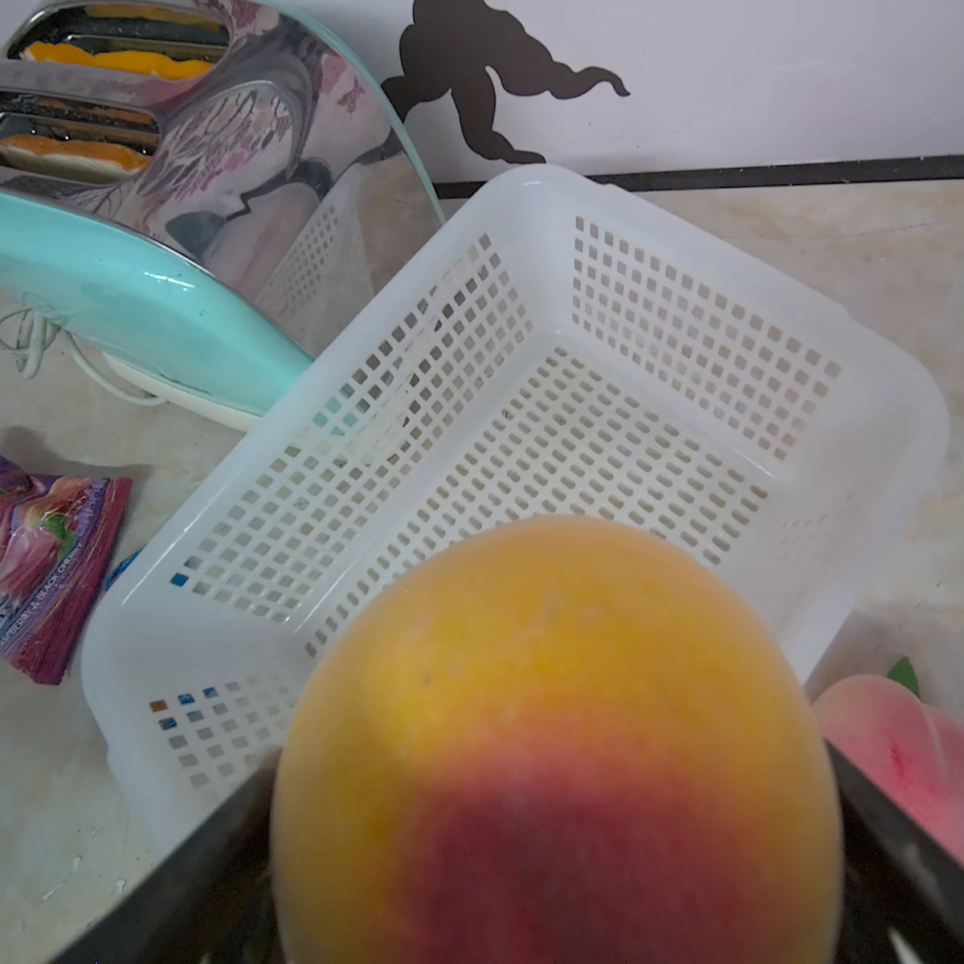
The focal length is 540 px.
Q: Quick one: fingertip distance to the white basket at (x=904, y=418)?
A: Roughly 21.7 cm.
